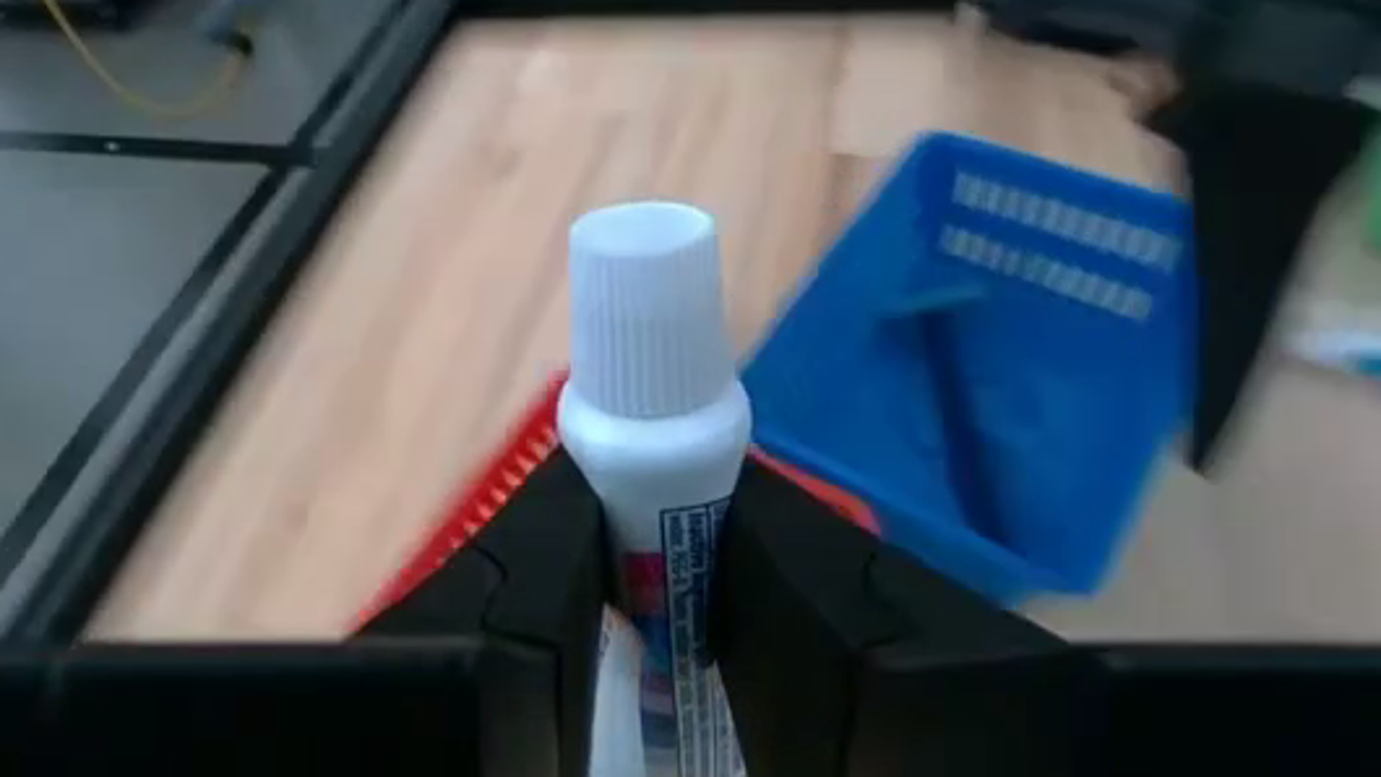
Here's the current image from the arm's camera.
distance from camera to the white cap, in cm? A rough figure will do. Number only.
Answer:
8
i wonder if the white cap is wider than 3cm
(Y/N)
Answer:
N
